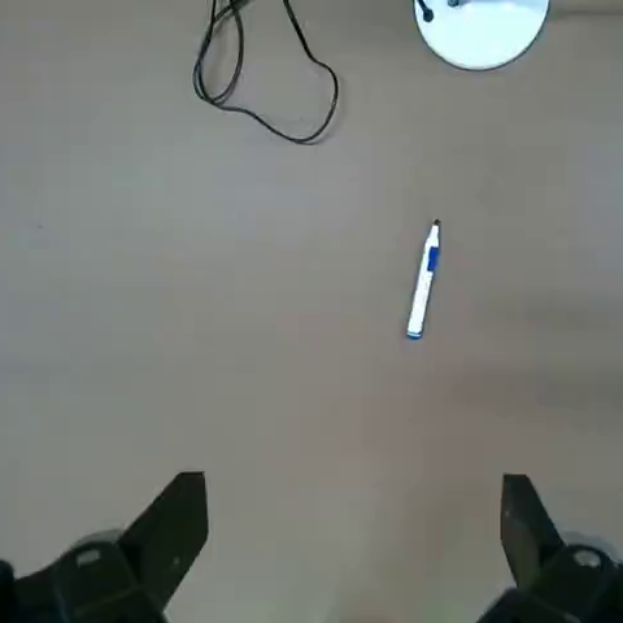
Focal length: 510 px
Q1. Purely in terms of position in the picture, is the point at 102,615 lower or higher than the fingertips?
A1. Lower

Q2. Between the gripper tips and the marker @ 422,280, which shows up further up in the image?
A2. The marker @ 422,280

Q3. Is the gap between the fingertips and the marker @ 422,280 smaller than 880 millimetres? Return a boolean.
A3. True

